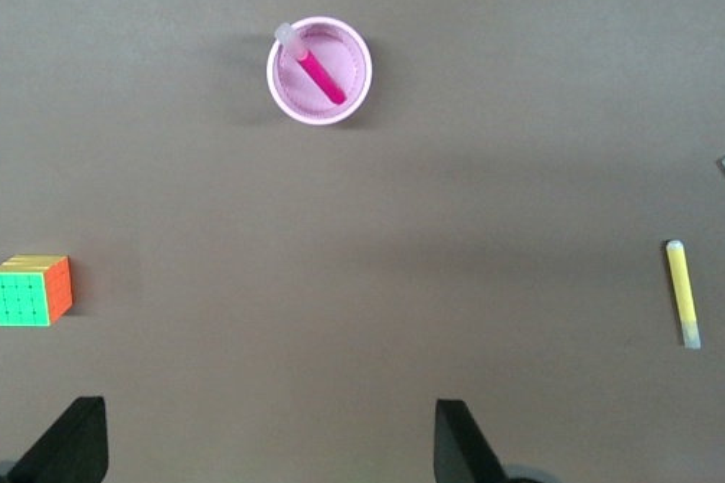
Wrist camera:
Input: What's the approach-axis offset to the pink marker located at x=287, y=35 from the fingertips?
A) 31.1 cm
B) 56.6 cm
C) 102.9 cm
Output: A
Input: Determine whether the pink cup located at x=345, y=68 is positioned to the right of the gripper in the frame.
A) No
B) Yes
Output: B
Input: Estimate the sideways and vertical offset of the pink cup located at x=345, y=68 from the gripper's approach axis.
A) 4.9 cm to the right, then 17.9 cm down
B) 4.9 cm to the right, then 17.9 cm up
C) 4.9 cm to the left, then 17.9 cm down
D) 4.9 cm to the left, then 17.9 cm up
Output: B
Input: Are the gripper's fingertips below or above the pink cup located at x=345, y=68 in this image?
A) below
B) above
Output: A
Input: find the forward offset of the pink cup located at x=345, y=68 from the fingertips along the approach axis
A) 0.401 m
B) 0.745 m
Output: A
